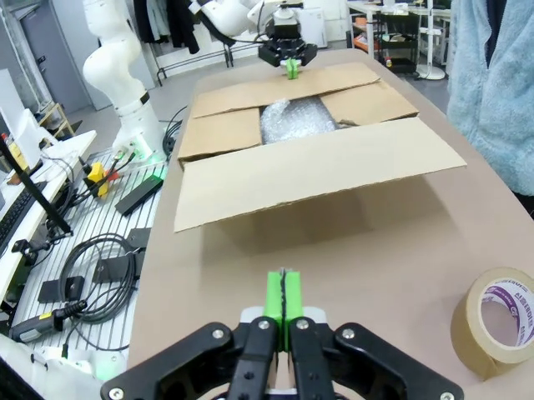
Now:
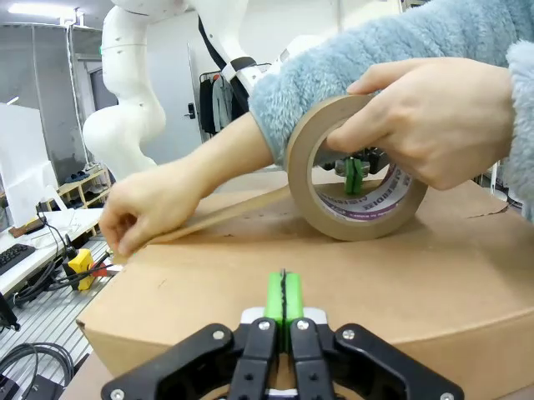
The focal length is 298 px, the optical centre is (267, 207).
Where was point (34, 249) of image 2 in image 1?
[46, 182]
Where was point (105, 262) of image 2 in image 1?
[116, 167]
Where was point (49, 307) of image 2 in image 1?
[80, 217]
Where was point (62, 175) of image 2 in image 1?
hidden
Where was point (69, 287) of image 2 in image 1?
[90, 197]
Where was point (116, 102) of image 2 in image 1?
[51, 38]
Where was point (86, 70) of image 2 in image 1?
[15, 18]
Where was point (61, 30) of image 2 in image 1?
out of view
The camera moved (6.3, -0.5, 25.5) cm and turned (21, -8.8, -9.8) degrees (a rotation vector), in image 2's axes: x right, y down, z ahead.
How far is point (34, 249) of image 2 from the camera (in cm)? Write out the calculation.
In image 1: (46, 182)
Lens distortion: too large to triangulate
Depth ≈ 70.9 cm
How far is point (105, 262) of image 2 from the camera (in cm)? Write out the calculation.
In image 1: (116, 167)
Lens distortion: too large to triangulate
Depth ≈ 65.8 cm
